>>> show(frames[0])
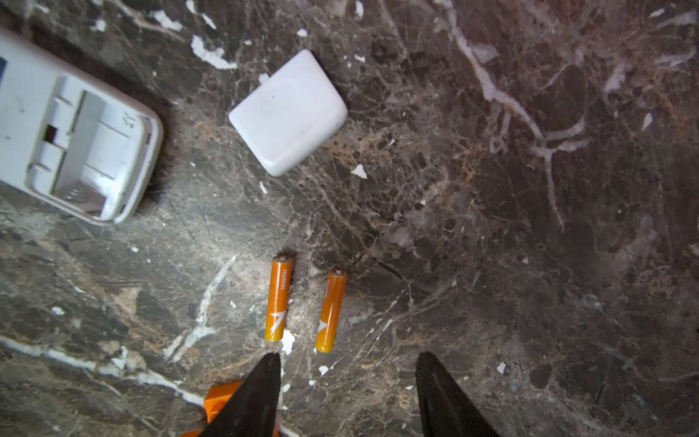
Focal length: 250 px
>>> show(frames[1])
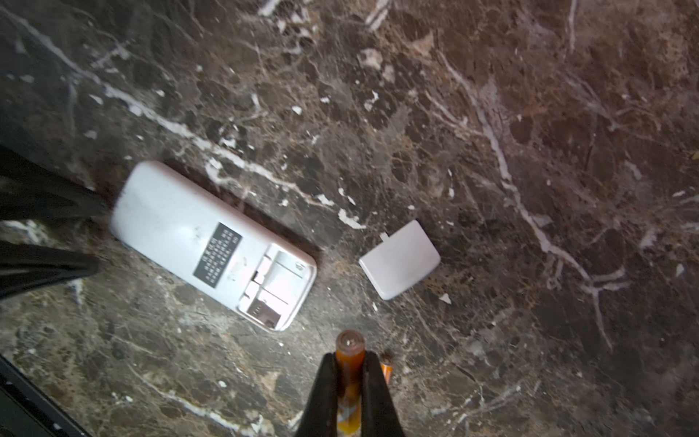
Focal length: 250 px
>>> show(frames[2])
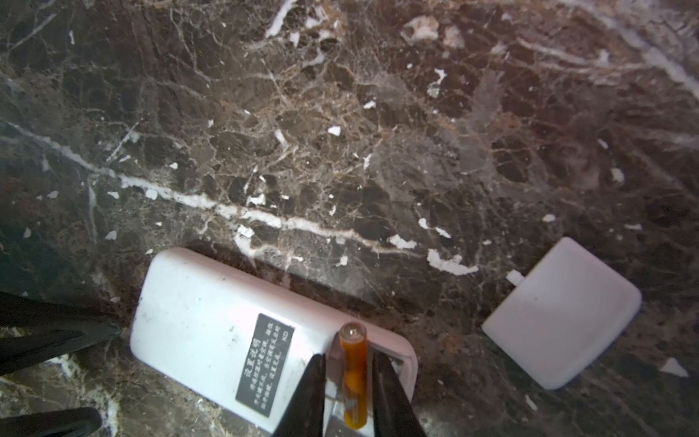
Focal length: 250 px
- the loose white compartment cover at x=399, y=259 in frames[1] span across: 4.9 centimetres.
